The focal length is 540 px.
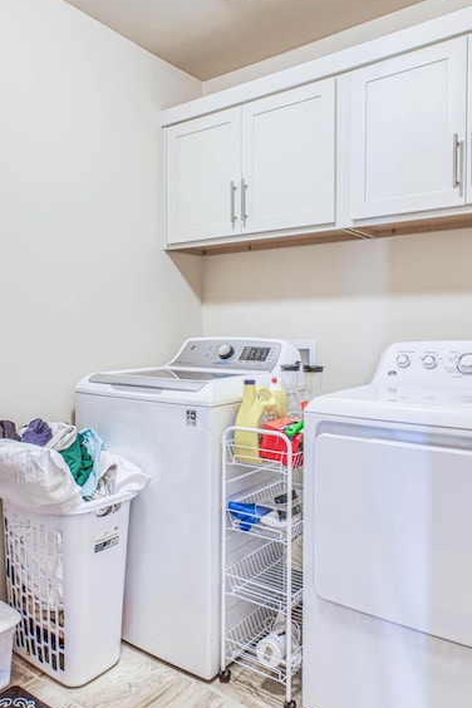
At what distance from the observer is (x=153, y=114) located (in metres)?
2.60

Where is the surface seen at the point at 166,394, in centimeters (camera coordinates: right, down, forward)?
(-25, 14, 190)

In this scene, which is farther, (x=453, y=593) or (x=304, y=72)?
(x=304, y=72)

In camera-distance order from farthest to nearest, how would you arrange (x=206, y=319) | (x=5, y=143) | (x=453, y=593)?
(x=206, y=319)
(x=5, y=143)
(x=453, y=593)

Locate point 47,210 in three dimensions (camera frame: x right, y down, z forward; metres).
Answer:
(-0.76, -0.57, 2.11)

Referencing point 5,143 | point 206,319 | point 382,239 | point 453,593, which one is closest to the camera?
point 453,593

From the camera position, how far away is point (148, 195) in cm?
259

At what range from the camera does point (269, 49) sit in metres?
2.59

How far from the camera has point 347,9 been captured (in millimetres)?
2287

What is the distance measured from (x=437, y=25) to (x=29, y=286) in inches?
67.4

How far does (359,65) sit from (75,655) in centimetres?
231

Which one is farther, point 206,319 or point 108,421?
point 206,319

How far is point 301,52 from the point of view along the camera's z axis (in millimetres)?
2569

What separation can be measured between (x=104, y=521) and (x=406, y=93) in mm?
1817

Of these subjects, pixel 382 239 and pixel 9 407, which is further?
pixel 382 239

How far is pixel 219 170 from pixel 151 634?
1.93 meters

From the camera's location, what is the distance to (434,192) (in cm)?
193

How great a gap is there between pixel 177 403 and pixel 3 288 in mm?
788

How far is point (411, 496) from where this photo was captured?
145 cm

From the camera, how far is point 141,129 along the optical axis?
2536 mm

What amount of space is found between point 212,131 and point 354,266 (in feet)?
2.92

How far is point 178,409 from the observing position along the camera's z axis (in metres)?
1.85

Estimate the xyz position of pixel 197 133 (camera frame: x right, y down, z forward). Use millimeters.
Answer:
(-185, -1028, 2519)
